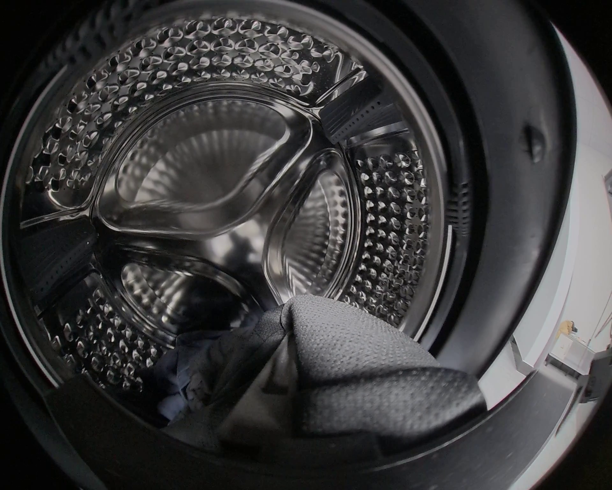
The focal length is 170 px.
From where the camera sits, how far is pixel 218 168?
0.670 ft

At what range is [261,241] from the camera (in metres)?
0.24

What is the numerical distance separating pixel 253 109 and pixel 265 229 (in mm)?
196

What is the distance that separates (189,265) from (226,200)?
113 millimetres

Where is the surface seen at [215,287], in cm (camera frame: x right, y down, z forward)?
(-14.5, 6.9, 24.3)

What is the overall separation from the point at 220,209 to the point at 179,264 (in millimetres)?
106

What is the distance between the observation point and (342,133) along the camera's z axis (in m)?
0.22

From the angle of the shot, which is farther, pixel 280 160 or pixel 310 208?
pixel 310 208

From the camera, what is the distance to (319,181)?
11.66 inches

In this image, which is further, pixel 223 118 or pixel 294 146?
pixel 294 146

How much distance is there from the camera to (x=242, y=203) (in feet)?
0.73

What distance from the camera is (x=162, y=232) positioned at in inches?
7.45

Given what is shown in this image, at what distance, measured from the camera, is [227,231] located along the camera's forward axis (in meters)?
0.22

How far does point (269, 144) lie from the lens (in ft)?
0.76

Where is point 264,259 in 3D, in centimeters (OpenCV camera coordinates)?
(-6.4, 2.2, 25.4)

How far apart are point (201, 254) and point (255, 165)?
0.15 m

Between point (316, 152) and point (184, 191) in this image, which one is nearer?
point (184, 191)

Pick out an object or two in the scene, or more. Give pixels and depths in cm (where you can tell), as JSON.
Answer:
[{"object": "bluish cloth", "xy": [176, 382]}, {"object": "drum", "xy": [190, 160], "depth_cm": 18.8}]
